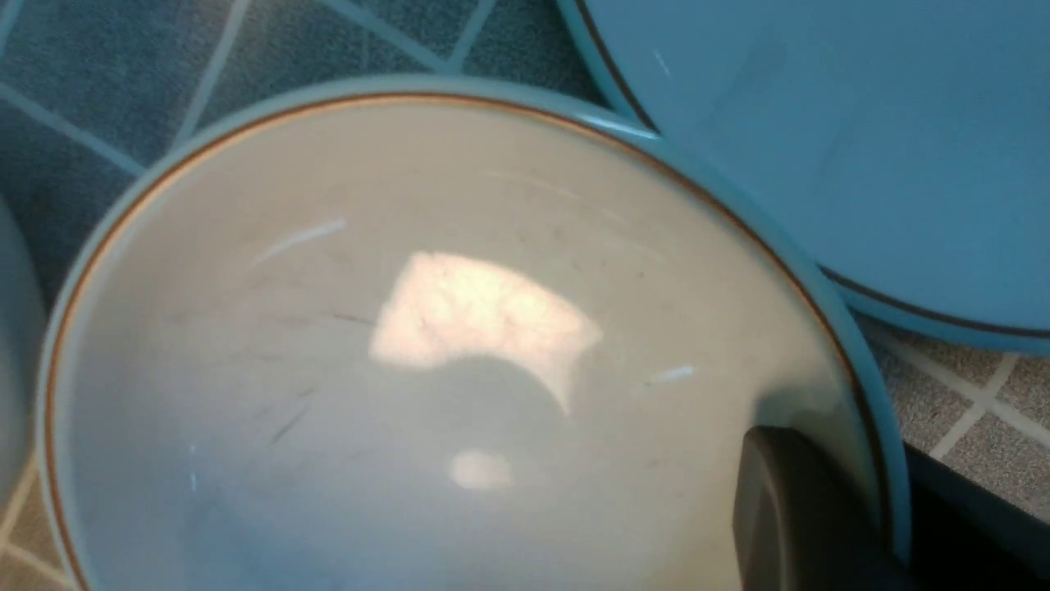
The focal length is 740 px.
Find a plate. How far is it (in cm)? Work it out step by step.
Pixel: (431, 337)
Endpoints: (49, 334), (858, 332)
Size in the image = sqrt((858 - 49)^2 + (334 - 332)^2) = 809 px
Physical size ≈ 12.1 cm
Distance from the camera = focal length * physical size / size in the image = 740 * 12.1 / 809 = 11.1 cm
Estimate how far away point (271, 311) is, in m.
0.121
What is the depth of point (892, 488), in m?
0.100
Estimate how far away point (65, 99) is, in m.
0.136
